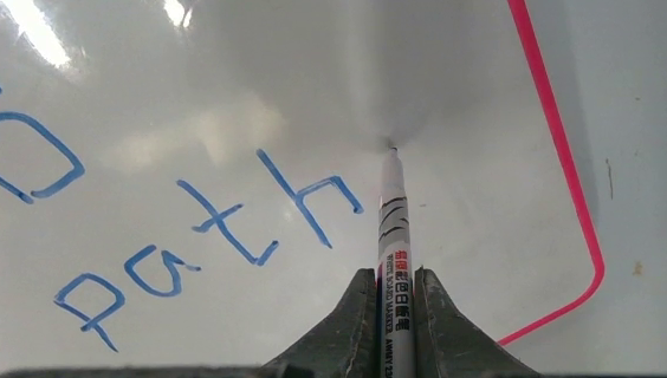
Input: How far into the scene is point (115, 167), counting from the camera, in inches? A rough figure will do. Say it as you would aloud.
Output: Eight inches.
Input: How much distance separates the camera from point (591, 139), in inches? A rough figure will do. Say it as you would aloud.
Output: Twelve inches.
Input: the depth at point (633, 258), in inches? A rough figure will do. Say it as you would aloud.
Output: Eleven inches.
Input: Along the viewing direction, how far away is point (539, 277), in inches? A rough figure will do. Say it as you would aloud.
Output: Ten inches.
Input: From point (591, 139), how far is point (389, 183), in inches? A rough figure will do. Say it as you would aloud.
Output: Eight inches.
